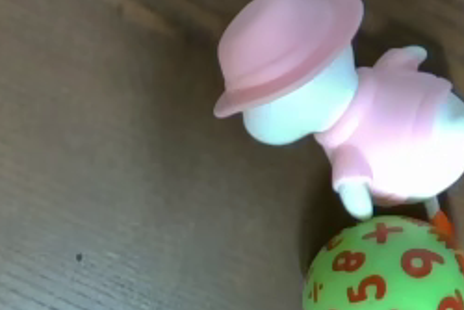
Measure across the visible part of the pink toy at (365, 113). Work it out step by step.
Real size ≈ 10.3 cm
Opposite edges: (236, 18), (456, 180)
Size in pixels = √((456 − 236)² + (180 − 18)²) = 273 px
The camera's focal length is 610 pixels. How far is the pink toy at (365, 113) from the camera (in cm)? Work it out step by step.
Distance from the camera = focal length × real size / size in pixels = 610 × 10.3 / 273 = 23.0 cm
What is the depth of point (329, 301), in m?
0.215
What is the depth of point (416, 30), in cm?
26.5
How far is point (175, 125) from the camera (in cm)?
26.0
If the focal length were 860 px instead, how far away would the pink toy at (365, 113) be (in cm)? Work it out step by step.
Distance from the camera = focal length × real size / size in pixels = 860 × 10.3 / 273 = 32.4 cm
